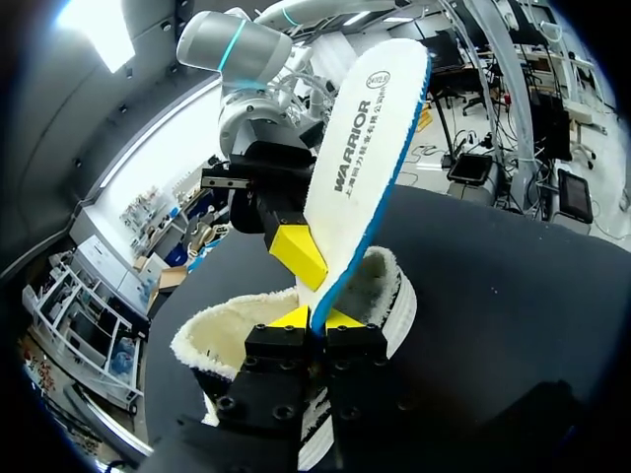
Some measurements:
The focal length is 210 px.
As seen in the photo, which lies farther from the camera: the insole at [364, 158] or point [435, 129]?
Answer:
Point [435, 129]
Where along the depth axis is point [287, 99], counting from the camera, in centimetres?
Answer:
112.6 centimetres
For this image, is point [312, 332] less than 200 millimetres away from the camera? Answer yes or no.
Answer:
Yes
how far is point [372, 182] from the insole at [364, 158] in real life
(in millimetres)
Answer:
16 millimetres
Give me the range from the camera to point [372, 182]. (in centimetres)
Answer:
9.3 centimetres
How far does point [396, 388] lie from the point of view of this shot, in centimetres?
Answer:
5.6 centimetres
